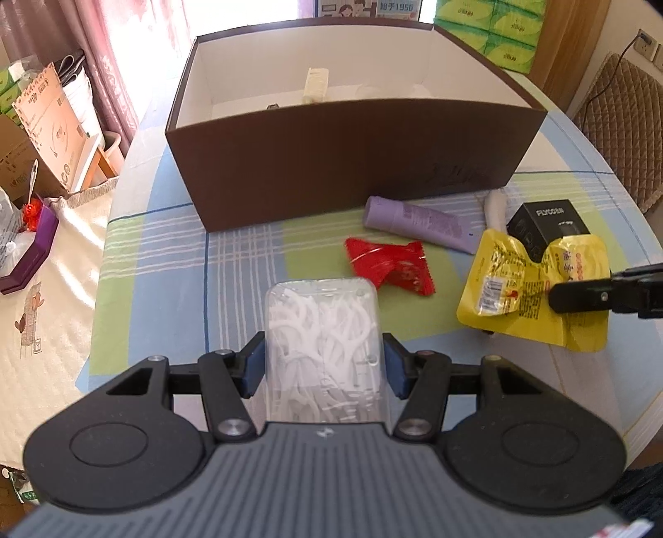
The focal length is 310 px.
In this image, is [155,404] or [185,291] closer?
[155,404]

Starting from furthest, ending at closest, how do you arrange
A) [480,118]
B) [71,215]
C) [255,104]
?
[71,215] → [255,104] → [480,118]

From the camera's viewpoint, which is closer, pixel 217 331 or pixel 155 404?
pixel 155 404

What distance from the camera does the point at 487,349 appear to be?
22.5 cm

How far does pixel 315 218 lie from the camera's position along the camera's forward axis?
0.956 ft

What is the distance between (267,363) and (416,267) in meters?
0.16

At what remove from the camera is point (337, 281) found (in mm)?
150

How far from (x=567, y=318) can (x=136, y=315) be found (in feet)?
1.09

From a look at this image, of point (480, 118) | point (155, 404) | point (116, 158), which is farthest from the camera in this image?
point (116, 158)

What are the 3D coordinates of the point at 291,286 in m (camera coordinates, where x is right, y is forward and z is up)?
(-0.016, 0.148, -0.011)

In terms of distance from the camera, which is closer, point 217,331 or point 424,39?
point 217,331

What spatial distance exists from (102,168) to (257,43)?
1.15 m

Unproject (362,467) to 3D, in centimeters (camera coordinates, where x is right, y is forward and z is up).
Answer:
(0.7, 4.8, -3.8)

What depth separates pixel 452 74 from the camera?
354 millimetres

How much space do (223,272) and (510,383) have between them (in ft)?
0.77

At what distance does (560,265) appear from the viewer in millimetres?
162

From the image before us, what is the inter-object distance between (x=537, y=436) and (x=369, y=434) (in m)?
0.04

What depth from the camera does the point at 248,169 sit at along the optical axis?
224 mm

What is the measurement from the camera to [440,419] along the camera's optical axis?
0.06m

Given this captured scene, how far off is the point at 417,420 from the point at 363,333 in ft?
0.25

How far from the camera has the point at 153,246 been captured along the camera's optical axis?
271mm

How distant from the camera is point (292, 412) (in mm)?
121

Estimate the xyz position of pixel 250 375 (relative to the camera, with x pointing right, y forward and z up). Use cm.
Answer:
(-2.8, 10.7, -4.1)
